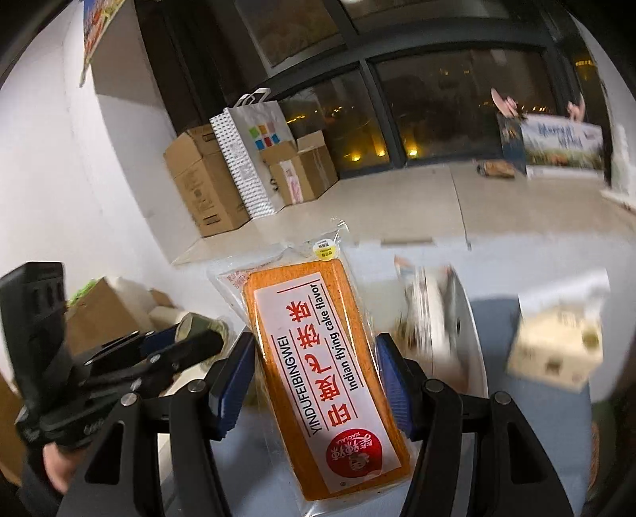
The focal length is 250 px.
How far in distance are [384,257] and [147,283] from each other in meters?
1.236

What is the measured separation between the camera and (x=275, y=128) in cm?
79.5

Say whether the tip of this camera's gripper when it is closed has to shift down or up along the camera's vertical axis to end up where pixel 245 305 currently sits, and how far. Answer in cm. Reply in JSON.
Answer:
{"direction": "up", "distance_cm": 2.0}

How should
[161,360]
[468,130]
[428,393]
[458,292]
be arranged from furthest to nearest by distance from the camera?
[468,130]
[458,292]
[161,360]
[428,393]

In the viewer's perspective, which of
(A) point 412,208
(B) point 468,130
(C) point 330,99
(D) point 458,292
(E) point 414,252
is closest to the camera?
(D) point 458,292

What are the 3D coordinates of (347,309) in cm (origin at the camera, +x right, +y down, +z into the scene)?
(1.7, 1.7, 12.0)

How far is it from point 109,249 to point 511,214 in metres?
1.602

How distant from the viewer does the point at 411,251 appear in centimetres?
36.8

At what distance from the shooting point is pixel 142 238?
0.800 metres

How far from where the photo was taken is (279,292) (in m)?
0.124

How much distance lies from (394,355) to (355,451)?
50 millimetres

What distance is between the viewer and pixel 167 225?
79.1 centimetres

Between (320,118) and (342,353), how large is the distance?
37.27 inches

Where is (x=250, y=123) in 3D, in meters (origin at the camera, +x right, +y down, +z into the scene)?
(-0.211, -0.509, 0.690)

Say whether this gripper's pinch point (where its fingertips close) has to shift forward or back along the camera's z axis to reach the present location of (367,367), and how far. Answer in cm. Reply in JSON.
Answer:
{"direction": "back", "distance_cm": 2.2}

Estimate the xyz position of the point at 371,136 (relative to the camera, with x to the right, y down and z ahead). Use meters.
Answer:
(0.213, -0.504, 0.771)

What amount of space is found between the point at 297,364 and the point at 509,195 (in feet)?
1.714

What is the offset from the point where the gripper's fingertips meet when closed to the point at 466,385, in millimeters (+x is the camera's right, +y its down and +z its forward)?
(162, 81, 76)

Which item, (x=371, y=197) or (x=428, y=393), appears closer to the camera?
(x=428, y=393)

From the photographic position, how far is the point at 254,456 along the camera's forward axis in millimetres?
267

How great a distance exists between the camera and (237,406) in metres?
0.079

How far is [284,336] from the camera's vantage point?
114 mm

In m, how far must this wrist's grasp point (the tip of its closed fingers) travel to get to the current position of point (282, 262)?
0.048

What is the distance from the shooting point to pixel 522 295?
1.007ft

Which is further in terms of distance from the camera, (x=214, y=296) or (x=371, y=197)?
(x=214, y=296)

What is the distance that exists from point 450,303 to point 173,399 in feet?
0.874

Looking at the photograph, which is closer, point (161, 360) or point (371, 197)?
point (161, 360)
